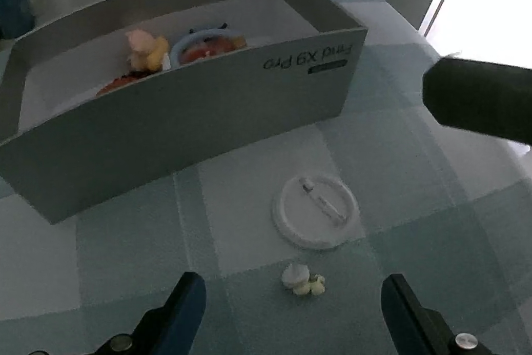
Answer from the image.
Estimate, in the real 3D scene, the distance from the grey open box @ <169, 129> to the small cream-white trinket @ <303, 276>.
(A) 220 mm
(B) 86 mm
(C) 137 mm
B

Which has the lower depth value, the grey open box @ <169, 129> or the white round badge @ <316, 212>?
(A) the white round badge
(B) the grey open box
B

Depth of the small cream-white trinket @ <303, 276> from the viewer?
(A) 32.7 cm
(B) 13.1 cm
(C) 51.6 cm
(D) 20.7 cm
B

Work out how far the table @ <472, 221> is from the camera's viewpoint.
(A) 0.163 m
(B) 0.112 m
A

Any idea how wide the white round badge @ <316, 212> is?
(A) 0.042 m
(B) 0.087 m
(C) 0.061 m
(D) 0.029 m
A

